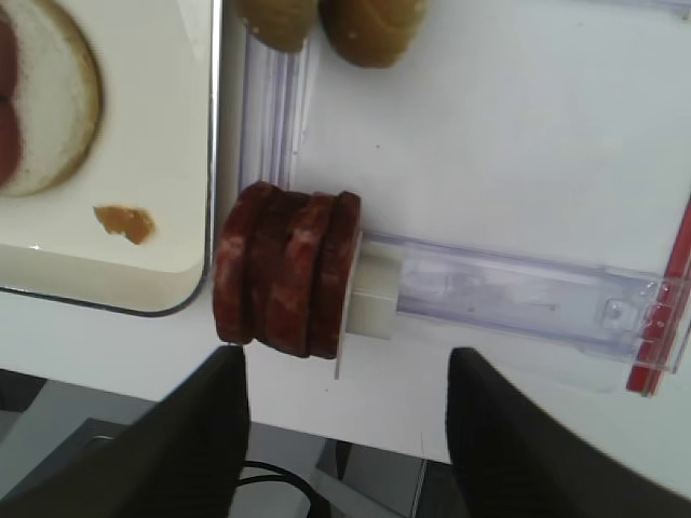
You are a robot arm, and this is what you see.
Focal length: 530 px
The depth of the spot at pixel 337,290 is 169 millimeters.
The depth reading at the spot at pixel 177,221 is 231 millimeters.
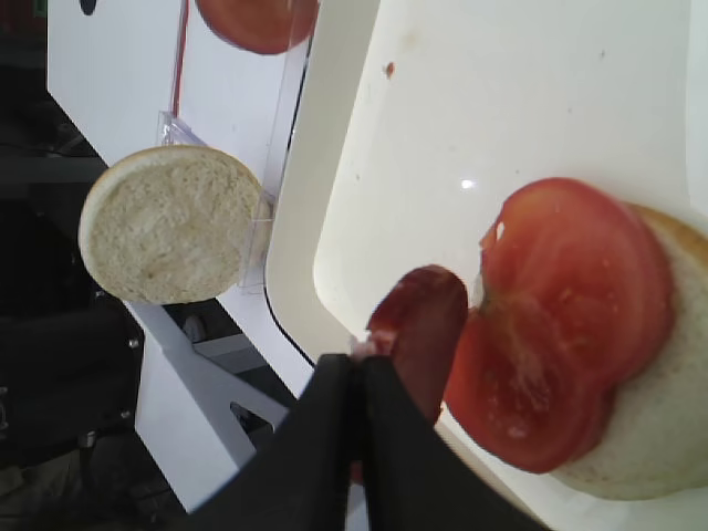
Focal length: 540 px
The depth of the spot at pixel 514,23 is 181 millimeters.
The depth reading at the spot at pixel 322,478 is 73 millimeters.
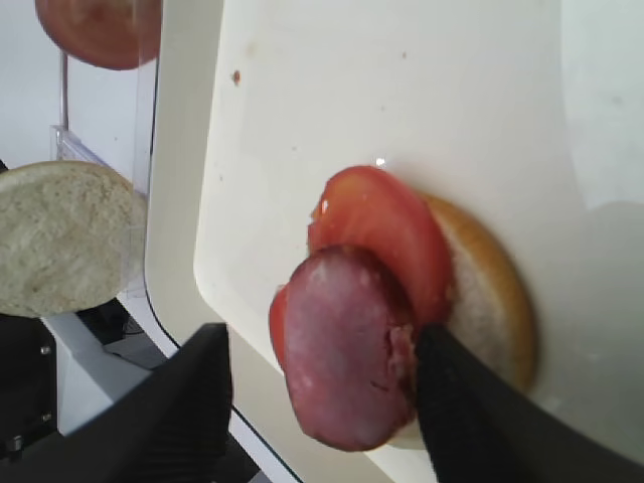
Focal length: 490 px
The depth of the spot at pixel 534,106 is 130 millimeters.
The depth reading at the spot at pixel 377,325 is 136 millimeters.
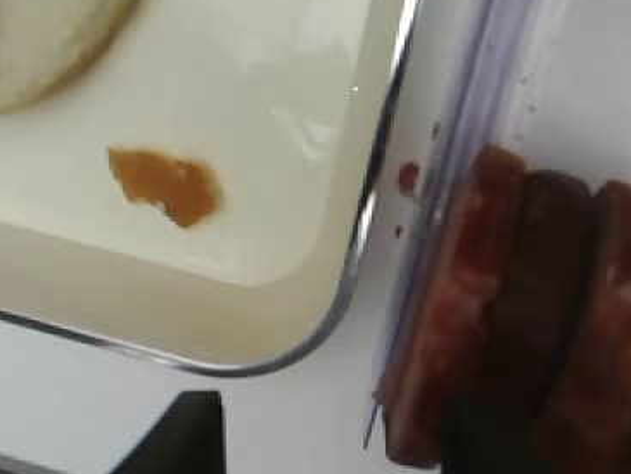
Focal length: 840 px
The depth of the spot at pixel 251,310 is 195 millimeters.
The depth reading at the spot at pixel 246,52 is 179 millimeters.
